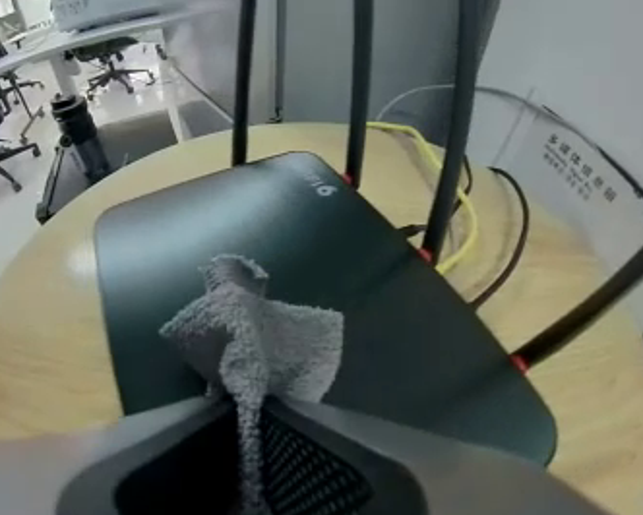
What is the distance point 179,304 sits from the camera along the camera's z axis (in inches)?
4.98

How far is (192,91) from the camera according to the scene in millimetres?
512

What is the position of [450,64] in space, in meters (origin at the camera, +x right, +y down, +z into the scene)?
(0.256, -0.351, 0.491)

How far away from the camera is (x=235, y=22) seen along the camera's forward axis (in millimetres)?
278

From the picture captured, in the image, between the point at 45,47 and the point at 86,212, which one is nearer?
the point at 86,212

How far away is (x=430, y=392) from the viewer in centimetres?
12.2

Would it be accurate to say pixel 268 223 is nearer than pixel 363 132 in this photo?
Yes

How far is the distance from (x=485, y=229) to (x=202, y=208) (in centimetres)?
24.4

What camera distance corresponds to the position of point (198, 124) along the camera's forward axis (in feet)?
1.83

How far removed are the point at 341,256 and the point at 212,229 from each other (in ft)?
0.25

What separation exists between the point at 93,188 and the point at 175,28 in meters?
0.49

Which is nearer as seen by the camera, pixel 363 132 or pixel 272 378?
pixel 272 378

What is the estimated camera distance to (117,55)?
5.925ft

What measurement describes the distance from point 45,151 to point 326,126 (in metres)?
2.07

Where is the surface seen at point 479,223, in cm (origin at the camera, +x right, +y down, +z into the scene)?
(14.7, -3.0, 26.8)

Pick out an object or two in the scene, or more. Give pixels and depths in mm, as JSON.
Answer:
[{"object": "cloth", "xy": [250, 337], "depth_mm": 100}]

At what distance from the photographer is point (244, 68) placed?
16.5 centimetres

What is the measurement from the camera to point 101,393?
0.13 meters
